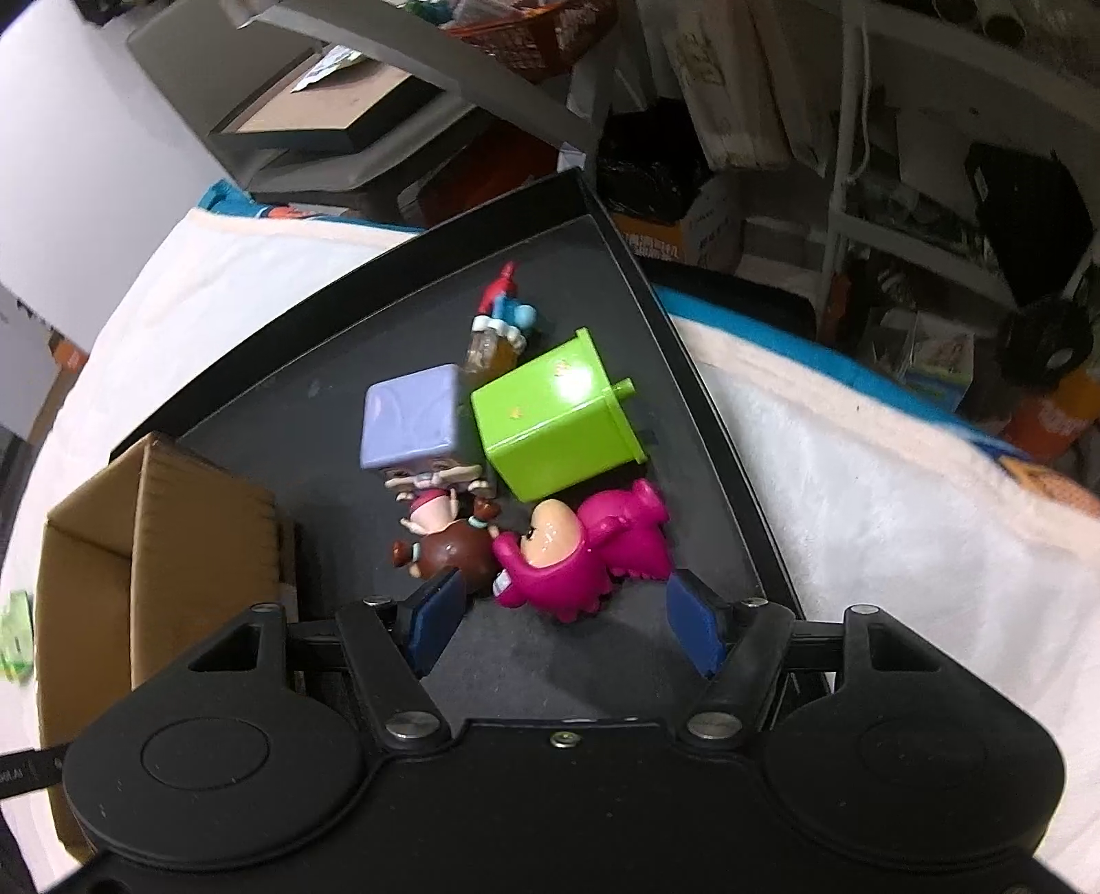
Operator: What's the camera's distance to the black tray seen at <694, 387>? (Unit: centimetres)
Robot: 17.6 cm
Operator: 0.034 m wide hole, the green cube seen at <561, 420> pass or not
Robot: no
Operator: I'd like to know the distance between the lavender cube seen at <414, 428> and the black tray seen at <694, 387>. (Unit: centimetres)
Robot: 10.2 cm
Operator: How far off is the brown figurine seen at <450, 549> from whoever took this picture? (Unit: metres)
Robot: 0.178 m
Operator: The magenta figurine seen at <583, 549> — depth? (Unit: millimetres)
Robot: 162 mm
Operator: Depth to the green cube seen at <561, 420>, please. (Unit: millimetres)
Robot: 163 mm
